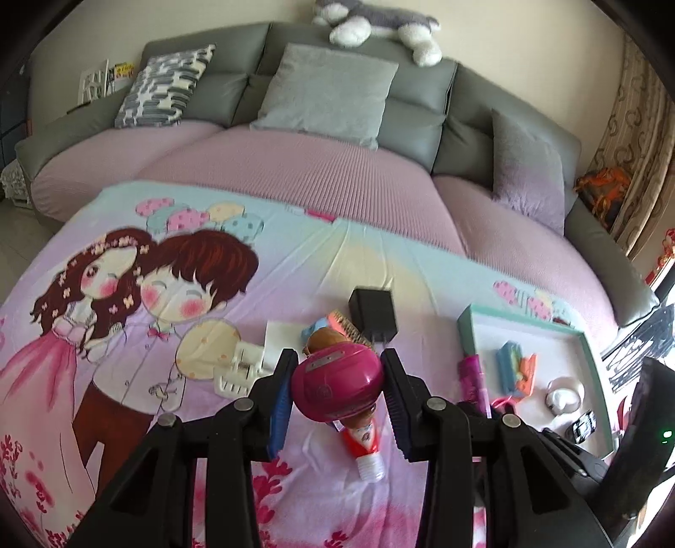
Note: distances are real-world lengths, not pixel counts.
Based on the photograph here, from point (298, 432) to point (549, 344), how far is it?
1.262ft

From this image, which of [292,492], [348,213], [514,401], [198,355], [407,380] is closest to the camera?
[407,380]

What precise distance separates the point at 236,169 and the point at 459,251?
48.6 cm

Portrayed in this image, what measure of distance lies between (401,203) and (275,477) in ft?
1.655

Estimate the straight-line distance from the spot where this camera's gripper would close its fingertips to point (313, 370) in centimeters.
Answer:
3.4

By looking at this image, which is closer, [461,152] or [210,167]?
[210,167]

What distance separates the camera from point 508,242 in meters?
0.518

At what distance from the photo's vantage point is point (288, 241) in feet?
1.078

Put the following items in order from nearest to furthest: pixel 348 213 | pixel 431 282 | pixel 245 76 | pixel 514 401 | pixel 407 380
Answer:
pixel 407 380
pixel 514 401
pixel 431 282
pixel 348 213
pixel 245 76

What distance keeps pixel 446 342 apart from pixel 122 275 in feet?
1.274

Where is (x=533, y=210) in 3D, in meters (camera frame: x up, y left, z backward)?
(0.286, -0.707, -0.697)

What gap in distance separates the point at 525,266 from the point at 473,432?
1.873 feet

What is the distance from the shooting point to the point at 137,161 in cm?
47.5

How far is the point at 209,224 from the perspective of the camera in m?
0.316

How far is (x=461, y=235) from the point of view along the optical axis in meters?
0.546

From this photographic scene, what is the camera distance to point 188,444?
0.064 m

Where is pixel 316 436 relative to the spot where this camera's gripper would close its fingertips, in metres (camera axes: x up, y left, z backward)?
(-0.084, 0.016, -0.055)

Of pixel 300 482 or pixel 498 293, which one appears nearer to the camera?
pixel 300 482

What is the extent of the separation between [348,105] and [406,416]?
0.833 metres

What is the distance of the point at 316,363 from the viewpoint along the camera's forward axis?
0.327ft

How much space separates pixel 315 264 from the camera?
0.311 m

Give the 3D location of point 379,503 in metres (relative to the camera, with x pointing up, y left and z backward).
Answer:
(-0.171, -0.035, -0.153)

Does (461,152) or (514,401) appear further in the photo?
(461,152)

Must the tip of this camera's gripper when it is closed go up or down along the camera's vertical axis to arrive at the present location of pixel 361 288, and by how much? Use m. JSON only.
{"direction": "up", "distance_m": 0.037}

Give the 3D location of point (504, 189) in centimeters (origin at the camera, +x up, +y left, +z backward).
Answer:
(33.6, -56.1, -68.6)

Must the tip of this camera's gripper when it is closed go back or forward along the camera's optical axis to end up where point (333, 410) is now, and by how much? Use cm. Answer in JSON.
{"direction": "back", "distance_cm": 3.5}

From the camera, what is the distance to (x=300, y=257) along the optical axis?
0.313 m
